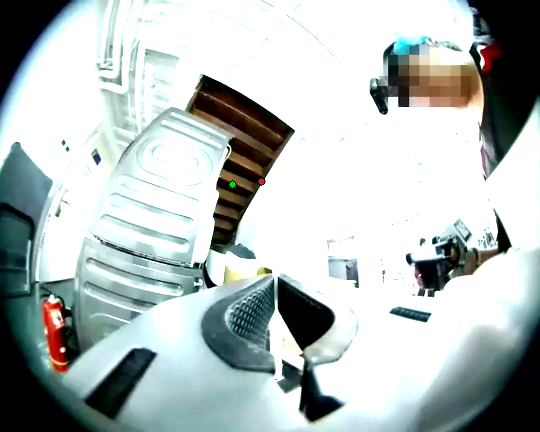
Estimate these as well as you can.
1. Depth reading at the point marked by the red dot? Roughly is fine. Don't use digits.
One hundred seventy-nine centimetres.
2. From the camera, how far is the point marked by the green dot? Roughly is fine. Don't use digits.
One hundred sixty-nine centimetres.
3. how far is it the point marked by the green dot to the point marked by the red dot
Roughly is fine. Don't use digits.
Forty-two centimetres.
